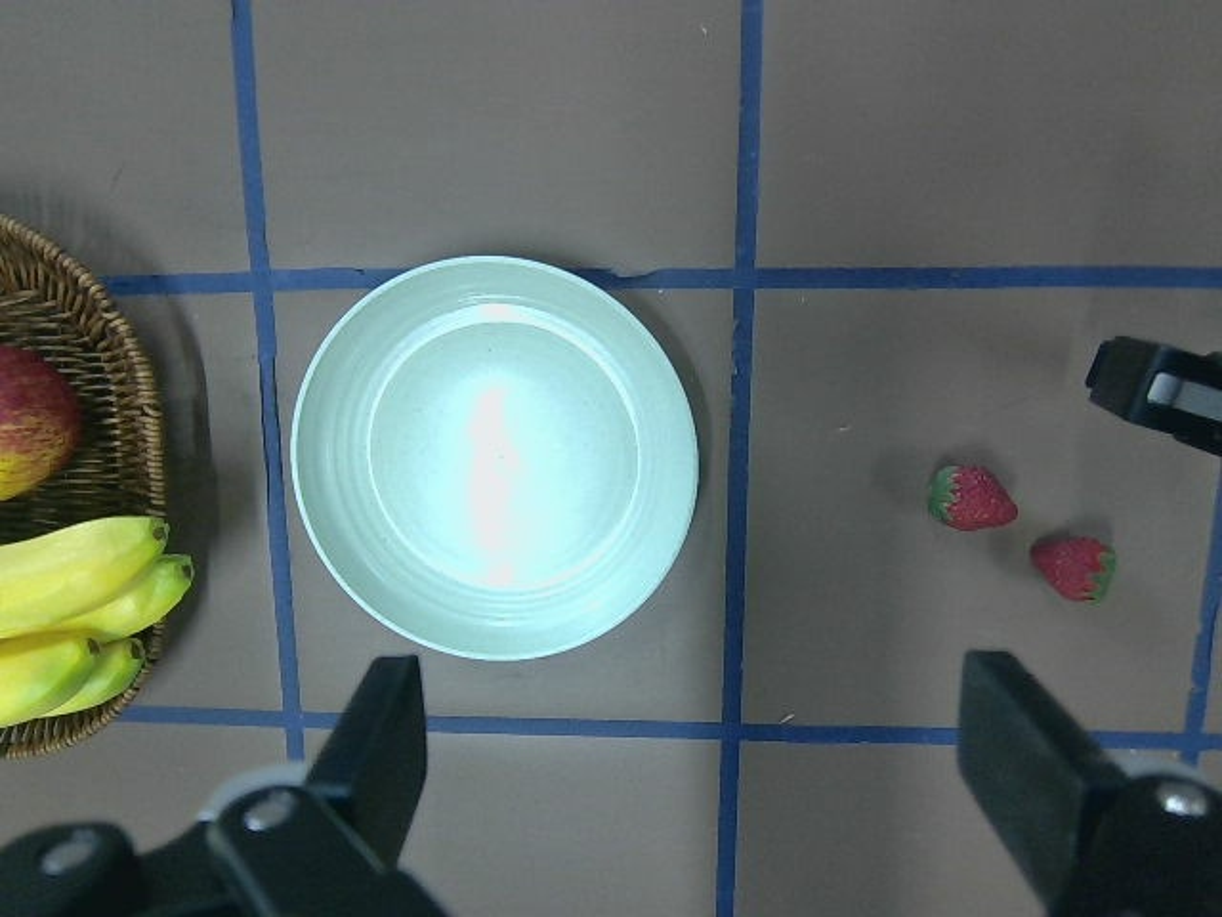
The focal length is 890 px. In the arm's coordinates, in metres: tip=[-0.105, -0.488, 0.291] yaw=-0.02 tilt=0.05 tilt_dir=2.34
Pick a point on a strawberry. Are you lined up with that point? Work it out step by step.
Strawberry: at (969, 497)
Going straight down, the gripper lands at: (684, 439)
Gap right in the image ≈ 0.132 m
Gap up in the image ≈ -0.027 m
Image right, in the arm's axes = (cos(yaw), sin(yaw)) = (cos(-0.02), sin(-0.02)) = (1.000, -0.020)
Image up, in the arm's axes = (-sin(yaw), cos(yaw)) = (0.020, 1.000)
Move = gap right × image right + gap up × image up = 0.132 × (1.000, -0.020) + (-0.027) × (0.020, 1.000) = (0.131, -0.030) m
Goal = tip + move = (-0.105, -0.488) + (0.131, -0.030) = (0.026, -0.518) m
Distance to move = √(0.131² + (-0.030)²) = 0.134 m
Lined up (within 0.02 m)? 0.134 ≥ 0.02, so no
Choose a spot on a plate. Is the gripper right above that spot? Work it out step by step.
Plate: at (493, 444)
Going straight down, the gripper lands at: (684, 439)
Gap right in the image ≈ -0.094 m
Gap up in the image ≈ -0.003 m
Image right, in the arm's axes = (cos(yaw), sin(yaw)) = (cos(-0.02), sin(-0.02)) = (1.000, -0.020)
Image up, in the arm's axes = (-sin(yaw), cos(yaw)) = (0.020, 1.000)
Move = gap right × image right + gap up × image up = -0.094 × (1.000, -0.020) + (-0.003) × (0.020, 1.000) = (-0.094, -0.001) m
Goal = tip + move = (-0.105, -0.488) + (-0.094, -0.001) = (-0.199, -0.489) m
Distance to move = √((-0.094)² + (-0.001)²) = 0.094 m
Lined up (within 0.02 m)? 0.094 ≥ 0.02, so no
